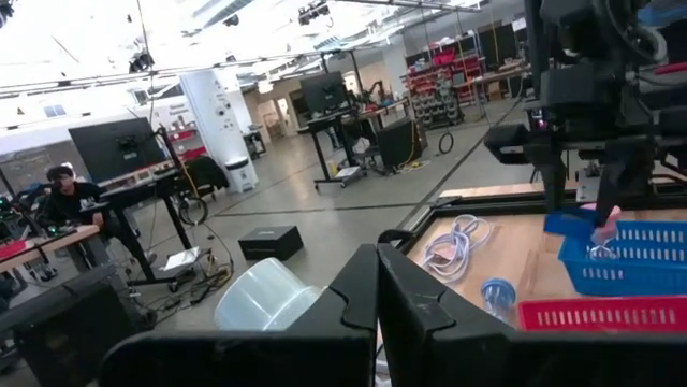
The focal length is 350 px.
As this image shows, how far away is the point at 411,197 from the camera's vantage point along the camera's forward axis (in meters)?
3.46

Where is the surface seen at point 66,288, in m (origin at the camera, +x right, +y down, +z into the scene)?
(-1.864, 0.610, 2.284)

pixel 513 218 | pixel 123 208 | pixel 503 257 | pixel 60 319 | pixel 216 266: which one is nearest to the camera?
pixel 503 257

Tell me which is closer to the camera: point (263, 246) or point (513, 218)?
point (513, 218)

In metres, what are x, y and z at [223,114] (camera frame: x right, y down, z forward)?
(-1.833, -1.226, 5.179)

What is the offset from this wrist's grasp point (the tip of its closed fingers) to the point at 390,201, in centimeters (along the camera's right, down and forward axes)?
(43.4, 3.0, 344.6)

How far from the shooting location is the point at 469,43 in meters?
4.81

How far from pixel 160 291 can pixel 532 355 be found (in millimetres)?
3671

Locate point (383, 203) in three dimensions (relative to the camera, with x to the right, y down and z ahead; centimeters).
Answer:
(37.7, 7.1, 354.4)

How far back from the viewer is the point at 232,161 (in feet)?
17.27

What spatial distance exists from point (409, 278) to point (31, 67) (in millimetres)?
5544

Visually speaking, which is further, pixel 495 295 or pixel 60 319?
pixel 60 319

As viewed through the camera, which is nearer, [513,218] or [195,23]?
[513,218]

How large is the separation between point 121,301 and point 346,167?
3165 mm

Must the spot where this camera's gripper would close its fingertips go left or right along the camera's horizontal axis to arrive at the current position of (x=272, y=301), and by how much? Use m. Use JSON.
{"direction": "left", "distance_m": 0.083}

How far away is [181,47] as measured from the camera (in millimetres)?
4801

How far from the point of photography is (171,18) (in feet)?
14.22

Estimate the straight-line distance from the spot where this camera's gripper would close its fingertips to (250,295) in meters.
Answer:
0.27

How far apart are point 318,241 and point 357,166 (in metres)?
1.79

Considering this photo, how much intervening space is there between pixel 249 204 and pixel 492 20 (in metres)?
4.24

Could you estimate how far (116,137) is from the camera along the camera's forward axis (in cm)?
274.5

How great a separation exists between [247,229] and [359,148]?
192.7 cm

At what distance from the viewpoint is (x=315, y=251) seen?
2990 mm

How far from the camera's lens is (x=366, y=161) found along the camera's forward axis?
4840 mm

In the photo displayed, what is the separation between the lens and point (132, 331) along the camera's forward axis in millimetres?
2339

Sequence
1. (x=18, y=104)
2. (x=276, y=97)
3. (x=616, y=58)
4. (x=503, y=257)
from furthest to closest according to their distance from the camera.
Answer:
(x=276, y=97)
(x=18, y=104)
(x=503, y=257)
(x=616, y=58)

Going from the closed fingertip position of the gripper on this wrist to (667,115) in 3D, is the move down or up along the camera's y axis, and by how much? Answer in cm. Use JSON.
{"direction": "up", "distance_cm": 8.7}
